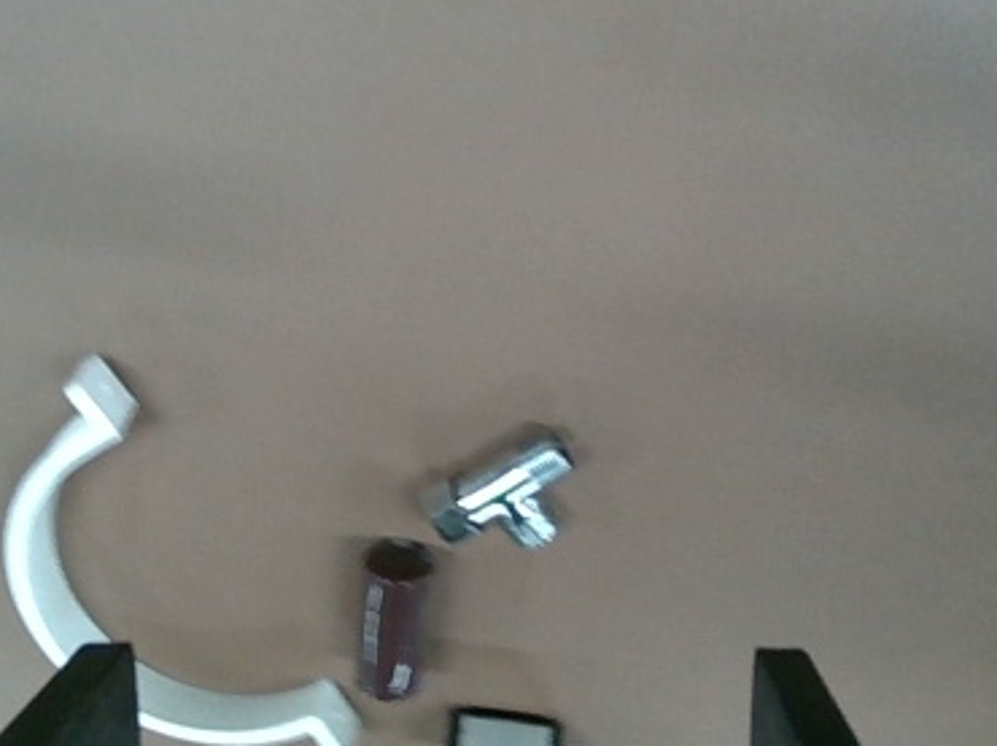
To put the white clamp at pixel (36, 564) at the image centre by turning the camera, should the camera turn right or left?
(A) right
(B) left
Answer: B
If the metal fitting at pixel (513, 486)'s image x-coordinate (increasing rightward) were mistakenly reported using the white clamp at pixel (36, 564)'s, would the value be too large or too small?
(A) too small
(B) too large
Answer: A
